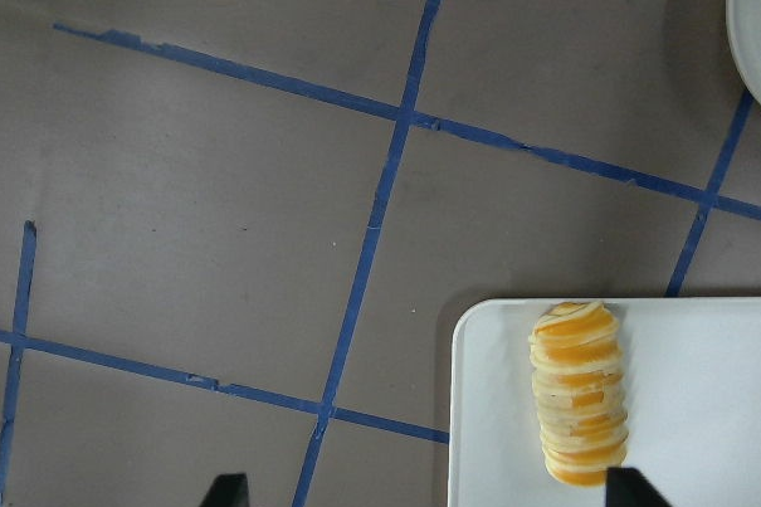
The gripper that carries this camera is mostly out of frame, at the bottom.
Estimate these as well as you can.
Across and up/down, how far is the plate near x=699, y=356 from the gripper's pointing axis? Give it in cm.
24.0 centimetres to the right, 4.3 centimetres down
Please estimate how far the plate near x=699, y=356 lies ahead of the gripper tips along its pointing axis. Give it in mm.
299 millimetres
